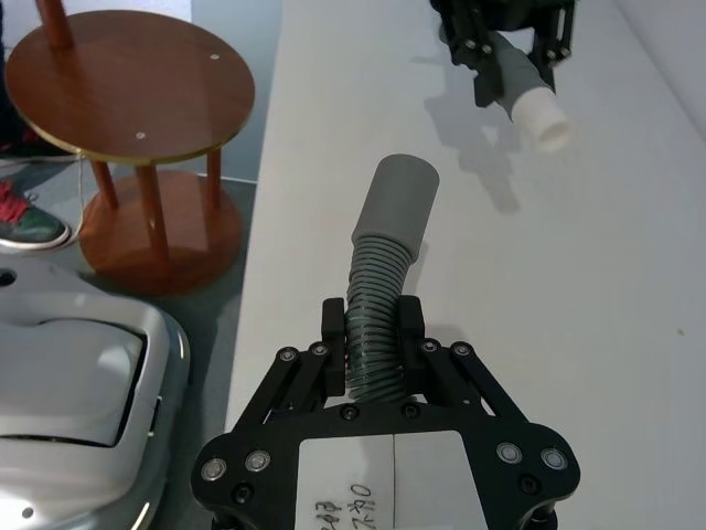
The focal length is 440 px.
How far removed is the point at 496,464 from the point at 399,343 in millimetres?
55

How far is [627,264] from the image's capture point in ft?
1.231

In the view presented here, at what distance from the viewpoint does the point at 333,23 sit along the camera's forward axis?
46.5 centimetres

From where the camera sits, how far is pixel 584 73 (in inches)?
20.58

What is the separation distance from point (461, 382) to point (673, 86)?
23.36 inches

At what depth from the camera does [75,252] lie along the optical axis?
2.405ft

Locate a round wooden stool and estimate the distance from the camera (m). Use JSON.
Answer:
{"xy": [134, 101], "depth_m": 0.536}

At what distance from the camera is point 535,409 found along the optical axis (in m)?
0.295

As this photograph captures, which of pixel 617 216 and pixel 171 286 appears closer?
pixel 617 216

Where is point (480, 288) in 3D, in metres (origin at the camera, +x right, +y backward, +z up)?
(0.100, -0.346, -0.019)

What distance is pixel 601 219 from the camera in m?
0.400

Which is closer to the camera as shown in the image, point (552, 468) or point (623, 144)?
point (552, 468)

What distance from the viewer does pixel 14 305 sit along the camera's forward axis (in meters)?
0.509

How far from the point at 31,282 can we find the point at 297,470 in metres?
0.605

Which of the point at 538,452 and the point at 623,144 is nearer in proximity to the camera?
the point at 538,452

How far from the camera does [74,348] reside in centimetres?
48.7

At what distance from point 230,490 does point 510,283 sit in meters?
0.298

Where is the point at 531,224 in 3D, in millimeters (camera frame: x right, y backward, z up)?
(157, -386, 36)
